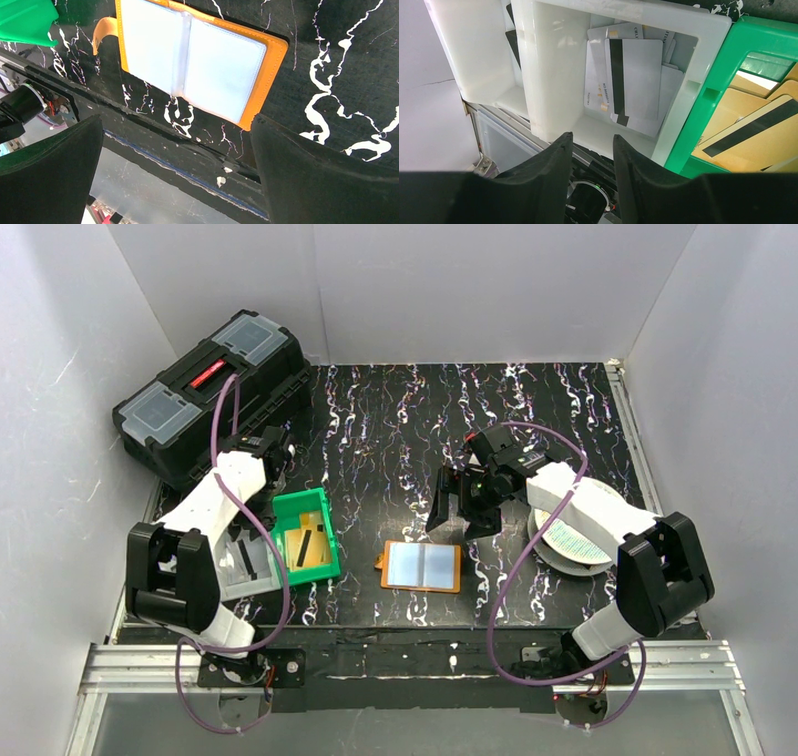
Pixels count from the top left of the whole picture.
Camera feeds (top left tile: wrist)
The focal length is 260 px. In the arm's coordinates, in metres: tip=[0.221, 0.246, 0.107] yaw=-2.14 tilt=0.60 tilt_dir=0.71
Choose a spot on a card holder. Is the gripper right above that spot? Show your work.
Card holder: pixel (194, 58)
Where the gripper would land: (233, 50)
Error right in the picture ≈ -0.034 m
Error up in the picture ≈ -0.021 m
Picture right, in the arm's axes = (cos(yaw), sin(yaw)) = (cos(-2.14), sin(-2.14)) = (-0.539, -0.842)
Picture up, in the arm's axes = (-sin(yaw), cos(yaw)) = (0.842, -0.539)
Move = error right × picture right + error up × picture up = -0.034 × (-0.539, -0.842) + (-0.021) × (0.842, -0.539) = (0.001, 0.040) m
Target = tip + move = (0.221, 0.246) + (0.001, 0.040) = (0.222, 0.286) m
Length of the move = √(0.001² + 0.040²) = 0.040 m
Lined up (within 0.02 m)? 0.040 ≥ 0.02, so no
